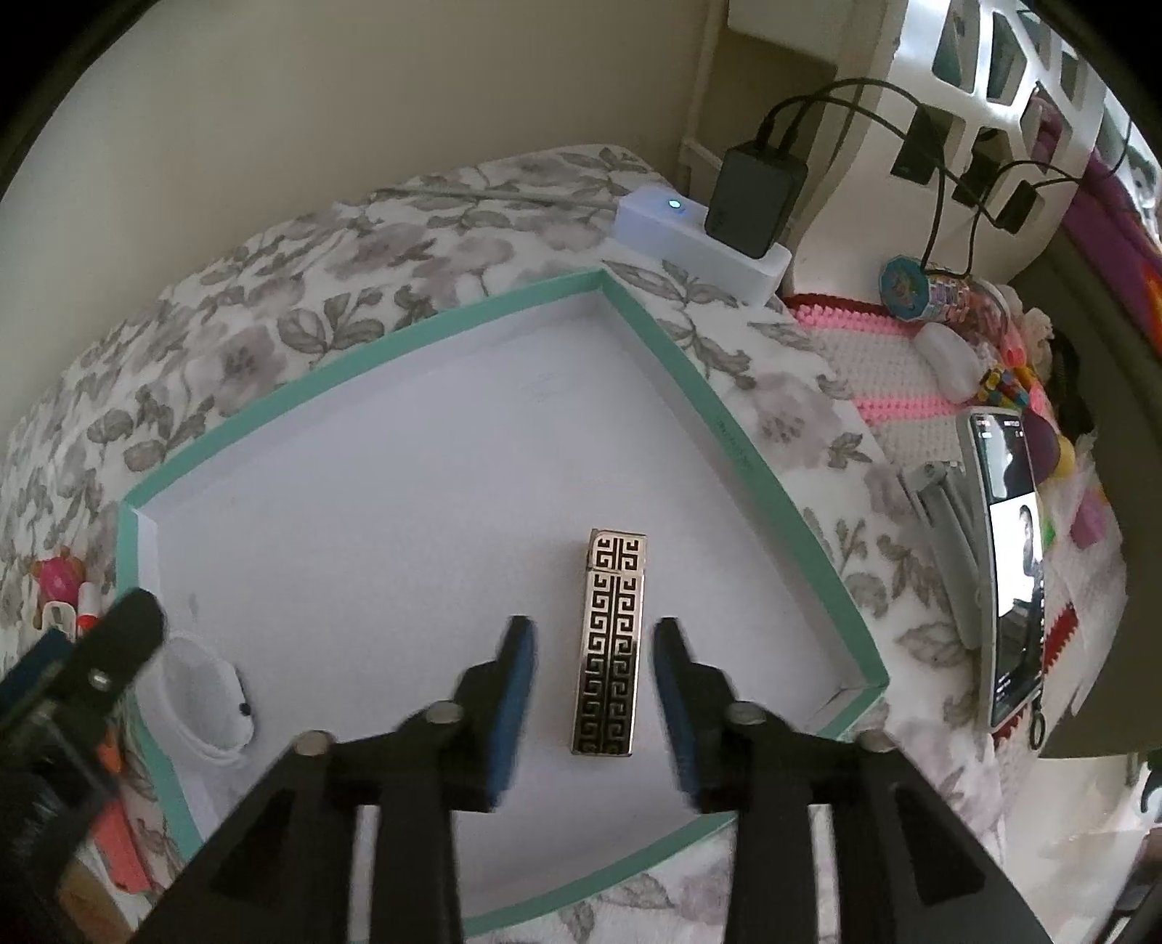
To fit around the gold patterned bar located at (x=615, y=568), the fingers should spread 0.7 in.
